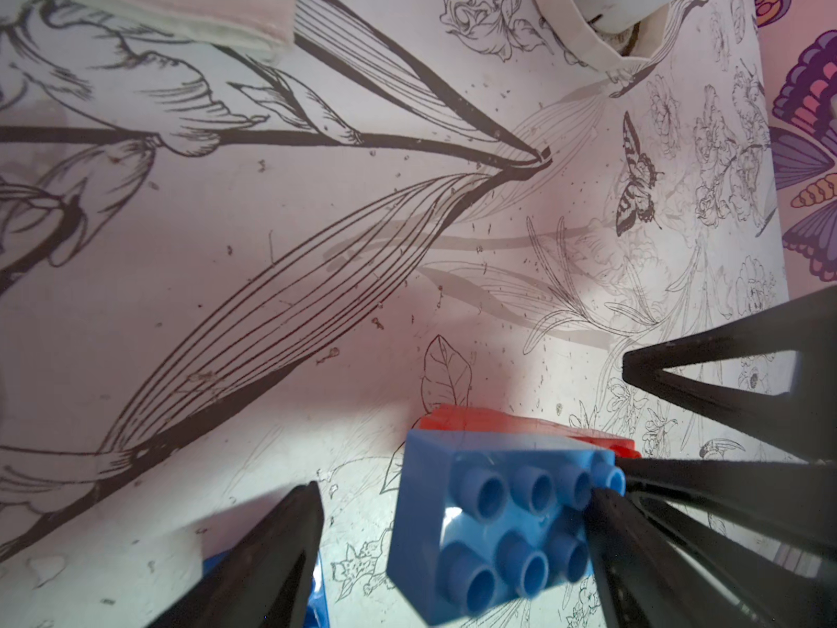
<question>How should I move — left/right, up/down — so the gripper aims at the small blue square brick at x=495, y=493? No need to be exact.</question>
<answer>1 cm right; 2 cm up</answer>
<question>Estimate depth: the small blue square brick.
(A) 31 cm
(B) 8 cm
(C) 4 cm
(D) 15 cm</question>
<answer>(B) 8 cm</answer>
